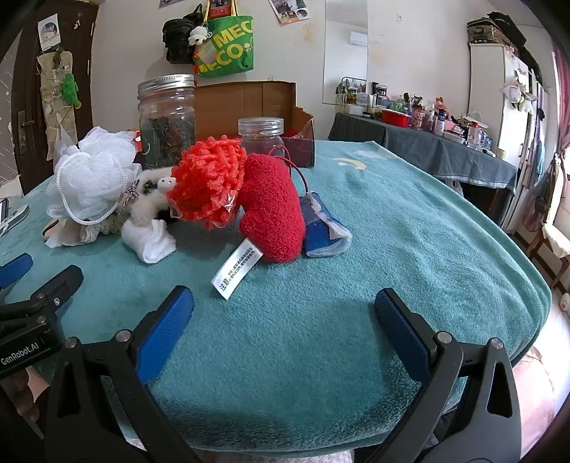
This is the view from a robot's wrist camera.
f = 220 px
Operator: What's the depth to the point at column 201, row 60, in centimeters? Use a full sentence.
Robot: In camera coordinates, the point at column 201, row 60 has a depth of 89.6 cm.
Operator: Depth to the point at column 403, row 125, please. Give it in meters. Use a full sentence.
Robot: The point at column 403, row 125 appears at a camera distance of 0.935 m.
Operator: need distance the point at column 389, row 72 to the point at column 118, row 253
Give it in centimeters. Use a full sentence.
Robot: The distance separating the point at column 389, row 72 and the point at column 118, row 253 is roughly 168.4 cm.
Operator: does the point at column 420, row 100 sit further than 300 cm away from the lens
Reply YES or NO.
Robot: NO
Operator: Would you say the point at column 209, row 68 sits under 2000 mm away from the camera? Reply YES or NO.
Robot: YES
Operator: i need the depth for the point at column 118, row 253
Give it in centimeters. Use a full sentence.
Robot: The point at column 118, row 253 sits 13.6 cm from the camera.
